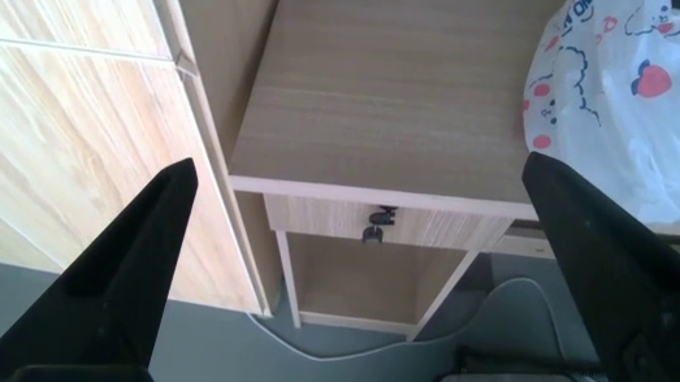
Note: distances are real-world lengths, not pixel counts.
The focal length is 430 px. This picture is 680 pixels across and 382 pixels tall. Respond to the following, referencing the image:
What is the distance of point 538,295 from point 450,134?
83.0cm

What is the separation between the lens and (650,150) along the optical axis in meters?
0.379

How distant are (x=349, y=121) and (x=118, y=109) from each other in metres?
0.252

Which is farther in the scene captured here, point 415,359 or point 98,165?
point 415,359

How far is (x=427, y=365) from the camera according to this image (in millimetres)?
1041

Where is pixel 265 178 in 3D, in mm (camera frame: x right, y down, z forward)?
(-78, -12, 452)

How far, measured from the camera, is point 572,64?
44.6 cm

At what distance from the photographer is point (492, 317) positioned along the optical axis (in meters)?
1.111

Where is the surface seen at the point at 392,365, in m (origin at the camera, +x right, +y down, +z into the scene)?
(0.124, 0.418, 1.038)

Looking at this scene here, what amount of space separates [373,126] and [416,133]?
1.93 inches

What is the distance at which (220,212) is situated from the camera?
2.002ft

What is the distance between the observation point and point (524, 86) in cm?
54.9

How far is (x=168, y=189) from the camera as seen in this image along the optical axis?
11.2 centimetres

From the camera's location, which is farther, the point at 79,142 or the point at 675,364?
the point at 79,142

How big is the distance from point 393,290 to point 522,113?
601 millimetres

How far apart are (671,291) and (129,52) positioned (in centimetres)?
41.4

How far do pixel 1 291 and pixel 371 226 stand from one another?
1.128m

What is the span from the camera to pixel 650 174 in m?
0.384

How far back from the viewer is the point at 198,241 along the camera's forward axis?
0.703 metres

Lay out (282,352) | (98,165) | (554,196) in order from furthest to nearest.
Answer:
(282,352)
(98,165)
(554,196)

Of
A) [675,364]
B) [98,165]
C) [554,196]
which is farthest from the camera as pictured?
[98,165]

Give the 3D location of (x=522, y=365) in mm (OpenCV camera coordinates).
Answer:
(434, 418, 1052)
